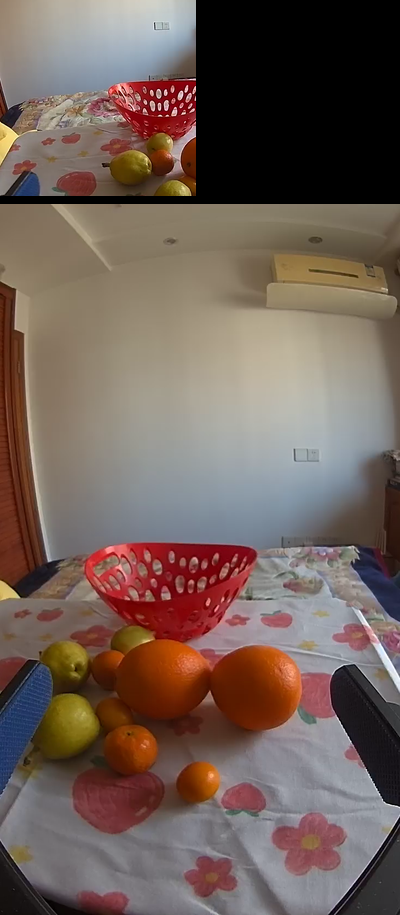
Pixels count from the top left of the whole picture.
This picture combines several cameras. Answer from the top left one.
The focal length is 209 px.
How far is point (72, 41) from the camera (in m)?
2.052
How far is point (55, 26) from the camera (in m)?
1.951
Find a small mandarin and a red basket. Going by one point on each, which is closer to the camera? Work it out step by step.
Small mandarin: pixel (162, 162), depth ≈ 34.9 cm
Red basket: pixel (161, 105), depth ≈ 58.2 cm
Depths: 34.9 < 58.2
Closer: small mandarin
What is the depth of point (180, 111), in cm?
55.6
